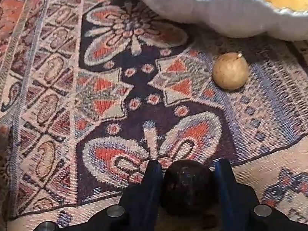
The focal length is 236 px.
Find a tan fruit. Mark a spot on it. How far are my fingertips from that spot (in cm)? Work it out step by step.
Where the fingertips would meet: at (189, 169), depth ≈ 12.9 cm
Tan fruit: at (230, 72), depth ≈ 15.1 cm
Forward = object depth - fingertip depth = 15.1 - 12.9 = 2.2 cm
Right of the fingertips ≈ 2.7 cm
Down from the fingertips ≈ -5.8 cm
Total distance = √(forward² + right² + down²) = √(2.2² + 2.7² + (-5.8)²) = 6.8 cm
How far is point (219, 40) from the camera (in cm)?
19.6
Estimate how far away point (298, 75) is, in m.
0.174
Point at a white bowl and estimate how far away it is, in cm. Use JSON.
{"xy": [245, 21], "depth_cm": 13.8}
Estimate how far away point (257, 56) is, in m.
0.186
